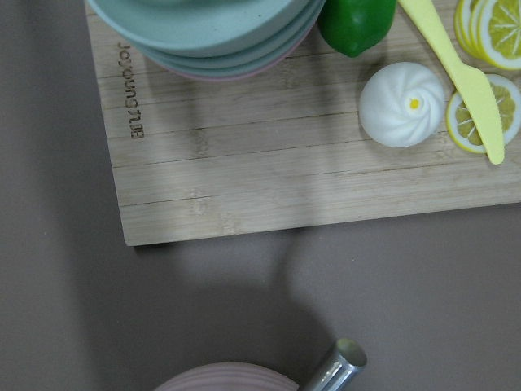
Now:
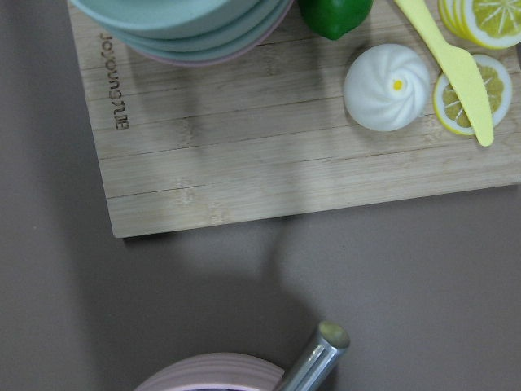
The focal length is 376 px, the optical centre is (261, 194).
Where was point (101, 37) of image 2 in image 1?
[119, 46]
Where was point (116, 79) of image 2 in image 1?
[133, 88]
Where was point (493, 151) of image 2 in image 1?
[503, 169]
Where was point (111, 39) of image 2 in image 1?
[128, 48]
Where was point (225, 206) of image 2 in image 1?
[238, 217]
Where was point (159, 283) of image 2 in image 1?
[169, 291]
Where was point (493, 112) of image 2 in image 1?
[505, 130]
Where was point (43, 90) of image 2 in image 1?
[58, 96]
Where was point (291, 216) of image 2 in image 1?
[303, 228]
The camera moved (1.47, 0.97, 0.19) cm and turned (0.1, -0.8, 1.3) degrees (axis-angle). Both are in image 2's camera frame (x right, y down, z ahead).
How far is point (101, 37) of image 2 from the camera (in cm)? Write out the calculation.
In image 1: (119, 46)
Lens distortion: small
With the camera's turn undone = (119, 46) rotated by (-0.1, 0.8, -1.3) degrees = (122, 51)
Parallax in x = 122 - 101 = 21 px
Pixels from centre = 122 - 261 = -139 px
Depth = (focal length · move right - pixels from centre · move ahead) / parallax = (376 · 1.47 - (-139) · 0.19) / 21 = (552.72 - (-26.41)) / 21 = 579.13 / 21 = 27.6 cm
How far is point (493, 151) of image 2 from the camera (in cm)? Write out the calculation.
In image 1: (503, 169)
Lens distortion: small
With the camera's turn undone = (503, 169) rotated by (-0.1, 0.8, -1.3) degrees = (510, 164)
Parallax in x = 510 - 493 = 17 px
Pixels from centre = 510 - 261 = 249 px
Depth = (focal length · move right - pixels from centre · move ahead) / parallax = (376 · 1.47 - 249 · 0.19) / 17 = (552.72 - 47.31) / 17 = 505.41 / 17 = 29.7 cm
